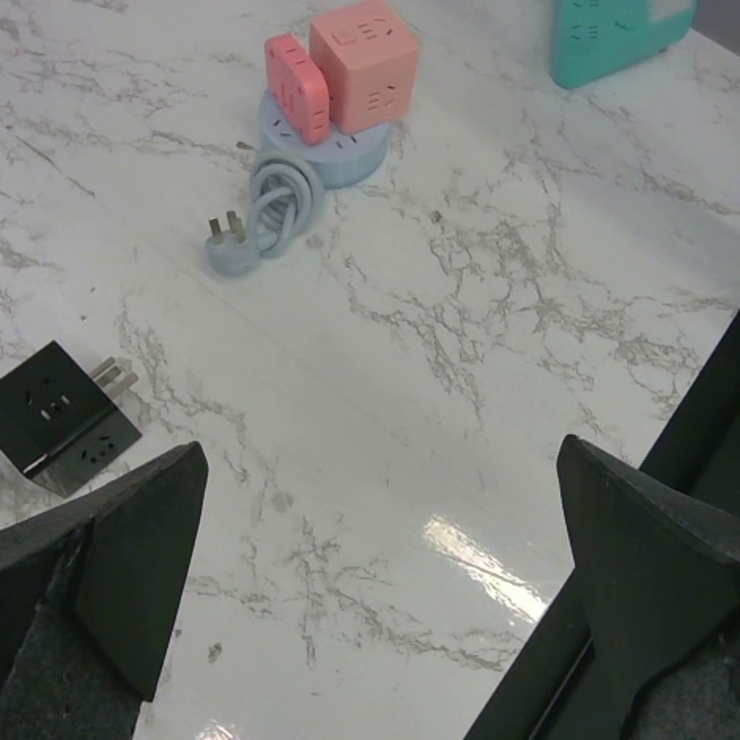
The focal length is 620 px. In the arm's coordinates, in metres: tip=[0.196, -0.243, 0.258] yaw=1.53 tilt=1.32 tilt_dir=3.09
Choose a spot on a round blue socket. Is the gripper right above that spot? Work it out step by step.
Round blue socket: pixel (344, 161)
Going straight down, the gripper lands at: (356, 584)
Offset right in the image: about -0.017 m
Offset up in the image: about 0.296 m
Image right, in the arm's axes = (cos(yaw), sin(yaw)) = (cos(1.53), sin(1.53)) = (0.041, 0.999)
Image up, in the arm's axes = (-sin(yaw), cos(yaw)) = (-0.999, 0.041)
Move = offset right * image right + offset up * image up = -0.017 * (0.041, 0.999) + 0.296 * (-0.999, 0.041) = (-0.296, -0.005) m
Goal = tip + move = (0.196, -0.243) + (-0.296, -0.005) = (-0.100, -0.248) m
Length of the move = sqrt((-0.296)^2 + (-0.005)^2) = 0.296 m
Lined up (within 0.02 m)? 0.296 >= 0.02, so no
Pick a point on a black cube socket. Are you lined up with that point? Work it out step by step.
Black cube socket: pixel (51, 416)
Going straight down, the gripper lands at: (356, 584)
Offset right in the image: about -0.170 m
Offset up in the image: about 0.078 m
Image right, in the arm's axes = (cos(yaw), sin(yaw)) = (cos(1.53), sin(1.53)) = (0.041, 0.999)
Image up, in the arm's axes = (-sin(yaw), cos(yaw)) = (-0.999, 0.041)
Move = offset right * image right + offset up * image up = -0.170 * (0.041, 0.999) + 0.078 * (-0.999, 0.041) = (-0.085, -0.167) m
Goal = tip + move = (0.196, -0.243) + (-0.085, -0.167) = (0.111, -0.410) m
Length of the move = sqrt((-0.085)^2 + (-0.167)^2) = 0.187 m
Lined up (within 0.02 m)? 0.187 >= 0.02, so no
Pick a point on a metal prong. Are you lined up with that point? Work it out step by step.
Metal prong: pixel (236, 224)
Going straight down, the gripper lands at: (356, 584)
Offset right in the image: about -0.088 m
Offset up in the image: about 0.229 m
Image right, in the arm's axes = (cos(yaw), sin(yaw)) = (cos(1.53), sin(1.53)) = (0.041, 0.999)
Image up, in the arm's axes = (-sin(yaw), cos(yaw)) = (-0.999, 0.041)
Move = offset right * image right + offset up * image up = -0.088 * (0.041, 0.999) + 0.229 * (-0.999, 0.041) = (-0.232, -0.079) m
Goal = tip + move = (0.196, -0.243) + (-0.232, -0.079) = (-0.036, -0.322) m
Length of the move = sqrt((-0.232)^2 + (-0.079)^2) = 0.245 m
Lined up (within 0.02 m)? 0.245 >= 0.02, so no
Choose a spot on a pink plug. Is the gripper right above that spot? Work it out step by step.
Pink plug: pixel (295, 79)
Going straight down, the gripper lands at: (356, 584)
Offset right in the image: about -0.051 m
Offset up in the image: about 0.311 m
Image right, in the arm's axes = (cos(yaw), sin(yaw)) = (cos(1.53), sin(1.53)) = (0.041, 0.999)
Image up, in the arm's axes = (-sin(yaw), cos(yaw)) = (-0.999, 0.041)
Move = offset right * image right + offset up * image up = -0.051 * (0.041, 0.999) + 0.311 * (-0.999, 0.041) = (-0.313, -0.038) m
Goal = tip + move = (0.196, -0.243) + (-0.313, -0.038) = (-0.117, -0.281) m
Length of the move = sqrt((-0.313)^2 + (-0.038)^2) = 0.315 m
Lined up (within 0.02 m)? 0.315 >= 0.02, so no
